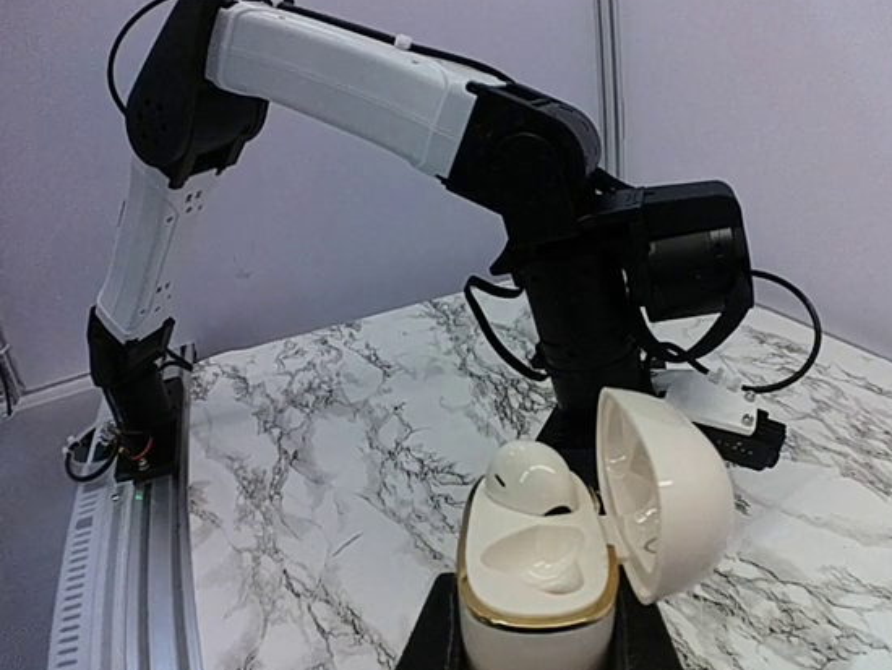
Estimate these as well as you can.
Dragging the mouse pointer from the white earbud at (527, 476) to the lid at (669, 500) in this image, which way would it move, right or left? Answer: Right
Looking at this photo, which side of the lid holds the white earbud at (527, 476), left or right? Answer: Left
